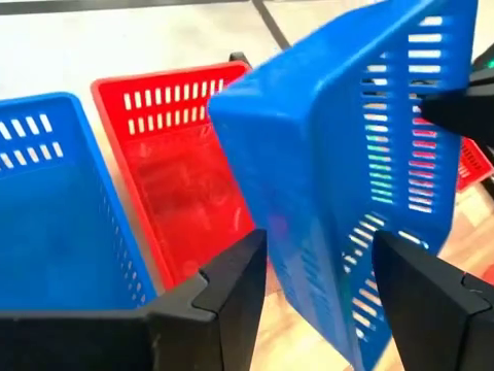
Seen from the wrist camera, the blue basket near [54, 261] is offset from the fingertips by 15.9cm left.
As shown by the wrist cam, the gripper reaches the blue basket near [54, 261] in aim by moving down.
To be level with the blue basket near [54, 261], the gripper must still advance 7.8cm.
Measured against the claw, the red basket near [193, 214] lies left.
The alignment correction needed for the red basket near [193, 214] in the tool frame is 8.7cm left and 4.8cm down.
